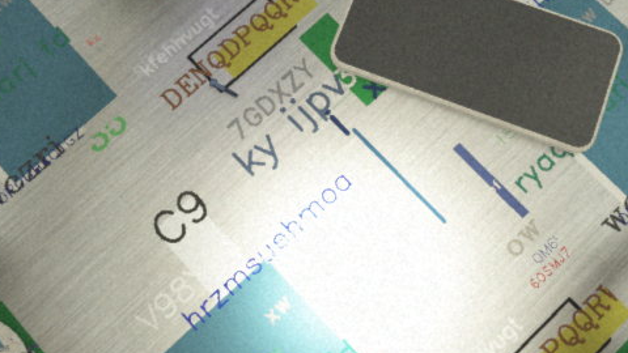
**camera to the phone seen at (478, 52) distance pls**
roughly 17.7 inches

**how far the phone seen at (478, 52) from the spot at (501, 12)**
roughly 1.2 inches

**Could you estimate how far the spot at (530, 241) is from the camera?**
roughly 17.2 inches

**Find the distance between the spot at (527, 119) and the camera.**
roughly 17.4 inches

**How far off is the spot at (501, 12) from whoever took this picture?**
roughly 17.9 inches

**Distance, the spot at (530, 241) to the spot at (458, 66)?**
roughly 4.2 inches

